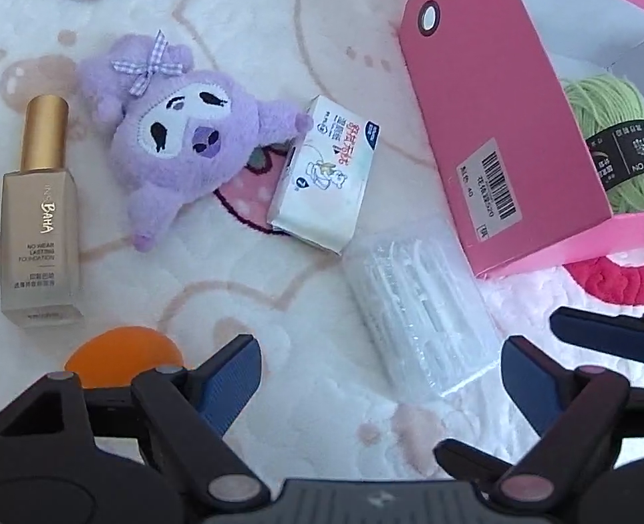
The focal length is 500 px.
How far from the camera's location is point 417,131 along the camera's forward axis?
1.037ft

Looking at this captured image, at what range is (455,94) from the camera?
0.285m

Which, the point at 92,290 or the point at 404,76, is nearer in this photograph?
the point at 92,290

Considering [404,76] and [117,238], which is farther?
[404,76]

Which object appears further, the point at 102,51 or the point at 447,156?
the point at 447,156

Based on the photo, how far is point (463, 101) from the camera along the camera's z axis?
11.03 inches

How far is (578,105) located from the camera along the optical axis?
0.330 metres

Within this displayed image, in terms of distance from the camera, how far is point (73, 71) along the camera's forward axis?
0.239m

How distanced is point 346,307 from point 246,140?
0.099 meters

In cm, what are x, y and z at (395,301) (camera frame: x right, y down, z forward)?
(3.6, 1.9, 24.5)

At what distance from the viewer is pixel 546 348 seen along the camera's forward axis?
0.297 metres

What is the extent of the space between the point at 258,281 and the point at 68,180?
105mm

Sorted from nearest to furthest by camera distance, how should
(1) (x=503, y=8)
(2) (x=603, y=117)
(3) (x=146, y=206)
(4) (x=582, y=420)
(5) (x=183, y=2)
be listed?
(4) (x=582, y=420)
(3) (x=146, y=206)
(1) (x=503, y=8)
(5) (x=183, y=2)
(2) (x=603, y=117)

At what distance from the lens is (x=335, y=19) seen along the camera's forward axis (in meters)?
0.313

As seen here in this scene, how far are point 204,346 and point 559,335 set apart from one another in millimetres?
165

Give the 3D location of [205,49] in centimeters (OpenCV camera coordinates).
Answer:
(-7.1, -12.3, 27.1)

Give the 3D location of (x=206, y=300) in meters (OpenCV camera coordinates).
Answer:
(-0.056, 0.019, 0.236)

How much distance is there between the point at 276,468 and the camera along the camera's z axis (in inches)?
8.70

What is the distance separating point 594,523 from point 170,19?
30.8 cm

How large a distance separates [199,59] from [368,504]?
0.267 m

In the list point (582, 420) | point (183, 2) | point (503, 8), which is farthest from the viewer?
point (183, 2)

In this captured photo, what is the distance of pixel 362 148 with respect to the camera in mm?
273

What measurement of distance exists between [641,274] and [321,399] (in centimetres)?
30.6
